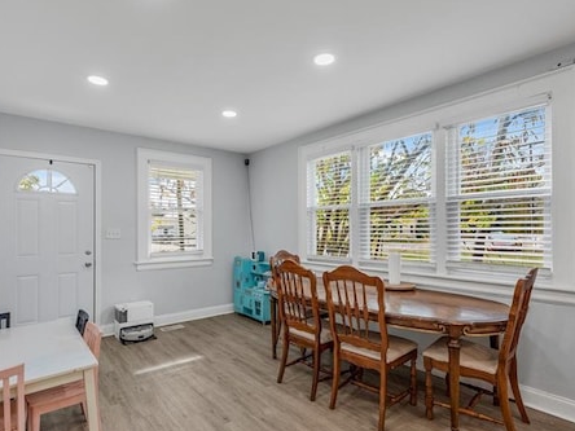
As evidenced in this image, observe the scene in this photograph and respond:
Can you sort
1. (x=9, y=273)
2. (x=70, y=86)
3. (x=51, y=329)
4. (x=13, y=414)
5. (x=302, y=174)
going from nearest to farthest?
(x=13, y=414)
(x=51, y=329)
(x=70, y=86)
(x=9, y=273)
(x=302, y=174)

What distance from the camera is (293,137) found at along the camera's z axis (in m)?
4.61

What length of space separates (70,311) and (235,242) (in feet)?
7.81

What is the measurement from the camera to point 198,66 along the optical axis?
2577 millimetres

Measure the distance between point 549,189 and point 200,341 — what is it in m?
3.55

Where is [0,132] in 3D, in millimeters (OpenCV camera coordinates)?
(-3010, -863, 3370)

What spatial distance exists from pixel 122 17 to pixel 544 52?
2.84 meters

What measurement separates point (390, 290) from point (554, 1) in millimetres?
2159

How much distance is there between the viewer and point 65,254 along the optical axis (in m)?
3.67

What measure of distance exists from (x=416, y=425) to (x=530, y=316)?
3.77 ft

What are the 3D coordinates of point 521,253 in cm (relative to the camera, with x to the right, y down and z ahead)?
(173, 29, 265)

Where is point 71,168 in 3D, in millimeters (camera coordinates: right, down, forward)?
(-2514, -536, 3780)

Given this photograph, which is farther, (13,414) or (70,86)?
(70,86)

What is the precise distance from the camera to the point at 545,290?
2476 millimetres

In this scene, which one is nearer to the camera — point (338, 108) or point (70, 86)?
point (70, 86)

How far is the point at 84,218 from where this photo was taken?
382cm

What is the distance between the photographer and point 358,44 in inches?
92.8

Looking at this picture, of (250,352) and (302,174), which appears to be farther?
(302,174)

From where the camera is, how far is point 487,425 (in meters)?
2.29

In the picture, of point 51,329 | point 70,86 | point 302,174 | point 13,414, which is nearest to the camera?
point 13,414

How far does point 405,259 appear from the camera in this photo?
11.0 feet

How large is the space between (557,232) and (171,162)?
4.17m

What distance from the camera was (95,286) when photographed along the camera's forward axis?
3.87m
